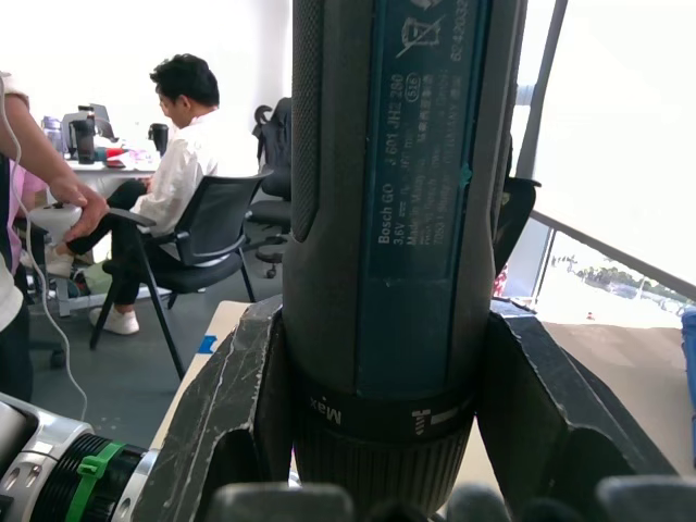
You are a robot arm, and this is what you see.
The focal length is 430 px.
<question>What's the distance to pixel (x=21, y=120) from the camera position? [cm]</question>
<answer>78.1 centimeters from the camera.</answer>
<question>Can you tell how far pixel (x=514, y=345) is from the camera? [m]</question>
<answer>Approximately 0.068 meters.</answer>
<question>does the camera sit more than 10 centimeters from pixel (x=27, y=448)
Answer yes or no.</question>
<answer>yes</answer>
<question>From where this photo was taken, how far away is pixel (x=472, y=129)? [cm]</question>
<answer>Maybe 6.0 centimeters.</answer>
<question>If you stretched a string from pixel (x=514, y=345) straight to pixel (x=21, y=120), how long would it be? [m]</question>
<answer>They're about 0.992 meters apart.</answer>
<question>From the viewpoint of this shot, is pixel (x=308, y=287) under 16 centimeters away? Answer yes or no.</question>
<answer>yes</answer>
